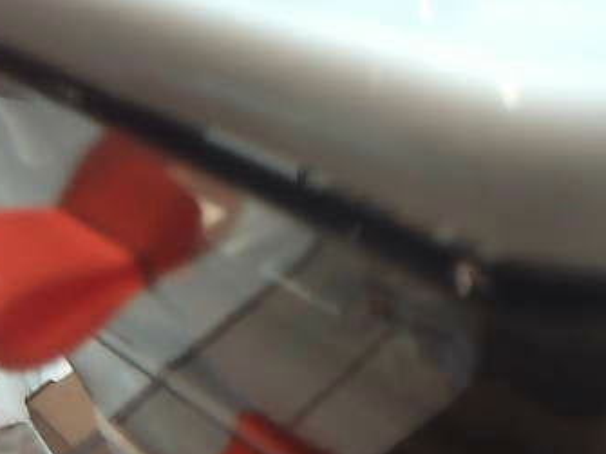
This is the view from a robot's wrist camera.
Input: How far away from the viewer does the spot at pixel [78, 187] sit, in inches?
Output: 3.5 in
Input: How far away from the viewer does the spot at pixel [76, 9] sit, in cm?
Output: 6.8 cm
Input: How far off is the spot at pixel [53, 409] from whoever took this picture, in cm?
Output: 25.1 cm
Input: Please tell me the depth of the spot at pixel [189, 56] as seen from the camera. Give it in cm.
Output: 5.9 cm
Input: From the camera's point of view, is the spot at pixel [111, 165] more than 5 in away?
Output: no
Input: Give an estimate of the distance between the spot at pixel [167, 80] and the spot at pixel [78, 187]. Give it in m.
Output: 0.030 m
